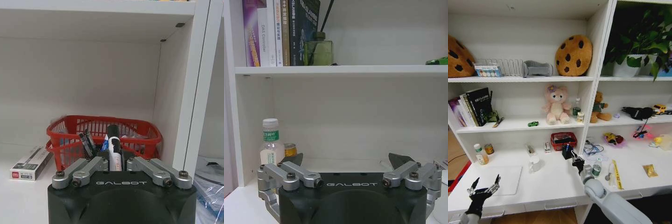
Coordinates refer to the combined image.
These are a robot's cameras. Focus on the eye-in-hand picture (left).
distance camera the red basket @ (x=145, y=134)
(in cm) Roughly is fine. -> About 51 cm.
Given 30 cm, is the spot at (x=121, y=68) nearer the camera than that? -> No.
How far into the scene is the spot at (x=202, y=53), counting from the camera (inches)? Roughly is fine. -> About 11 in.
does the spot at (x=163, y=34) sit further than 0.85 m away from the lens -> No.
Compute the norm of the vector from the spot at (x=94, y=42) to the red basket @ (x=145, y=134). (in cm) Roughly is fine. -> About 29 cm.
